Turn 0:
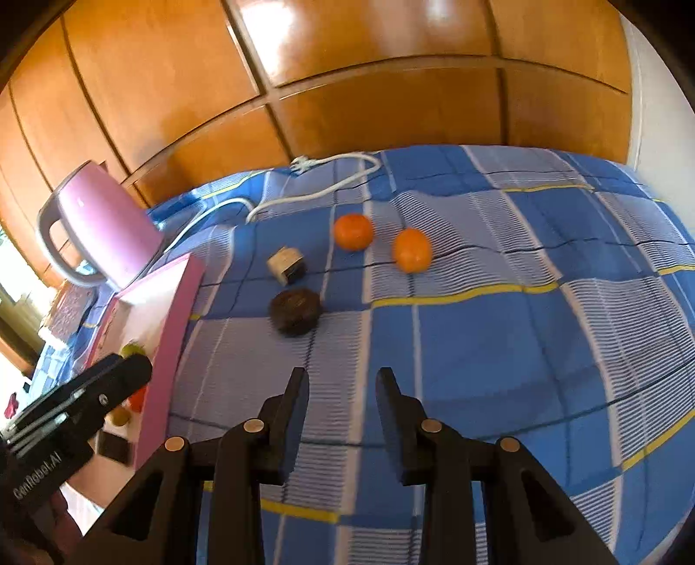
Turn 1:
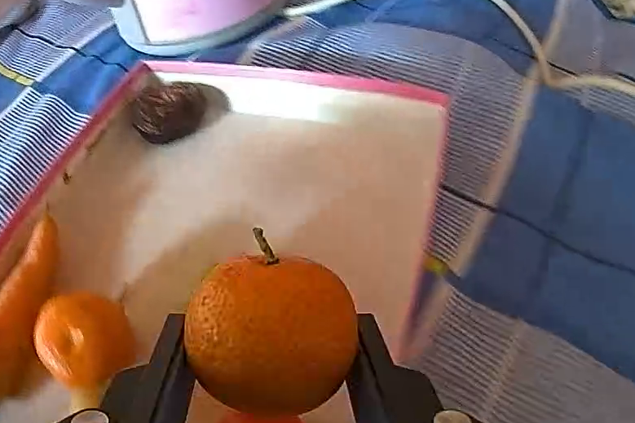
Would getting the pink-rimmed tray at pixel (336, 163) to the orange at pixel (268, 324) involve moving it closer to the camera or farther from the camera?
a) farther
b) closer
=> b
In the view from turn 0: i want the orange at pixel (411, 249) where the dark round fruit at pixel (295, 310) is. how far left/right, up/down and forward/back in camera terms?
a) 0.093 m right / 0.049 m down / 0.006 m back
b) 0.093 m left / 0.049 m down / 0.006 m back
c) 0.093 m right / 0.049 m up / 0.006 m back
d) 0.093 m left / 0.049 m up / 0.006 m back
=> b
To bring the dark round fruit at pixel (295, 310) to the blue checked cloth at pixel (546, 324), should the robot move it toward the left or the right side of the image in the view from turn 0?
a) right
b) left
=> a
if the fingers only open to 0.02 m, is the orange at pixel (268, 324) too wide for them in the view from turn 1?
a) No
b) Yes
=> b
